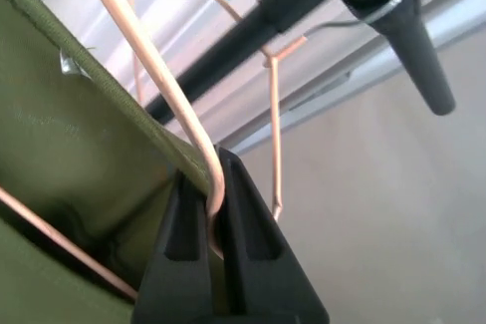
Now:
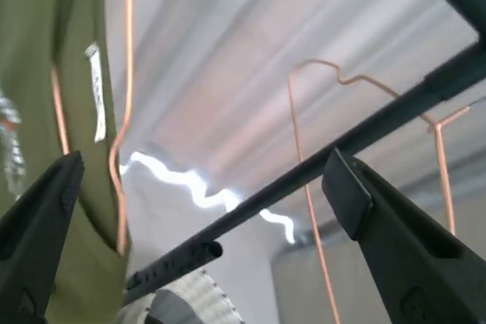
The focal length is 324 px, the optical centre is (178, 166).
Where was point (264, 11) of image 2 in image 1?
out of view
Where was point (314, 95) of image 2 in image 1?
[178, 20]
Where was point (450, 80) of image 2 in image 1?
[282, 6]
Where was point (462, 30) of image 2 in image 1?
out of view
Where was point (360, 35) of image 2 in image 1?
out of view
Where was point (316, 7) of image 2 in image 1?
out of view
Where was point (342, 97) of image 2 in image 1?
[206, 22]
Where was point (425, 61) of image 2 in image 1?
out of view
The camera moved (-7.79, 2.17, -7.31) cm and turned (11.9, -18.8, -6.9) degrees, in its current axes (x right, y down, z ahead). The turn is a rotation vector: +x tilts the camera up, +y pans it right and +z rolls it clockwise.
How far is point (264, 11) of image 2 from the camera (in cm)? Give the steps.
In image 1: out of view, so can't triangulate
Depth: about 85.4 cm
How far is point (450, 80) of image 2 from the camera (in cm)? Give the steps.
In image 1: (282, 6)
Lens distortion: too large to triangulate
Depth: about 22.0 cm
